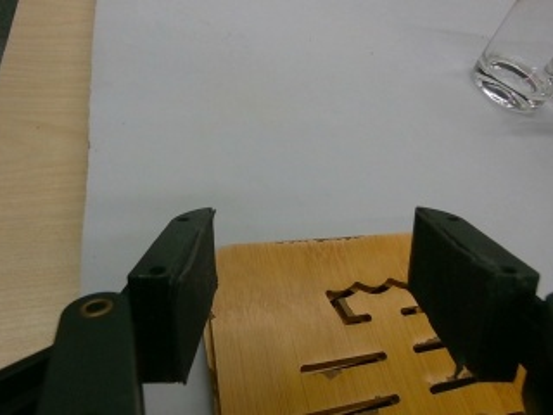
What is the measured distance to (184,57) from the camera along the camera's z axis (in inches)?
9.67

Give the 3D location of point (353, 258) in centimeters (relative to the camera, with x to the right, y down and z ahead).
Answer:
(3.4, 2.3, 16.6)

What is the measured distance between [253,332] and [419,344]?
6.8 cm

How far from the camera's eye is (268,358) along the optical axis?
5.29 inches

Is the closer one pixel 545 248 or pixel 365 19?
pixel 545 248

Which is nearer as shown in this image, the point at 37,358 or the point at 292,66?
the point at 37,358

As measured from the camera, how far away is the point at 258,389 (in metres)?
0.128

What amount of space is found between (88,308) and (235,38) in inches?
9.82

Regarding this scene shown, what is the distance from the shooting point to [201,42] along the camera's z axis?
26.1 cm

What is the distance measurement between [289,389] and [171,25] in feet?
0.816

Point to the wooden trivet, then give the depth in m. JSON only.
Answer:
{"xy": [306, 325], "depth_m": 0.144}

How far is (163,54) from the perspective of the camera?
243 mm

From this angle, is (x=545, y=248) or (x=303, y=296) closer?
(x=303, y=296)

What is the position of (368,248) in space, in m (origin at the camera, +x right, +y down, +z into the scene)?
(0.043, 0.019, 0.171)

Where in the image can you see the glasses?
(522, 59)

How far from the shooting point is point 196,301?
0.272ft

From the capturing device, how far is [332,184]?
0.208 meters

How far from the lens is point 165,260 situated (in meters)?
0.076
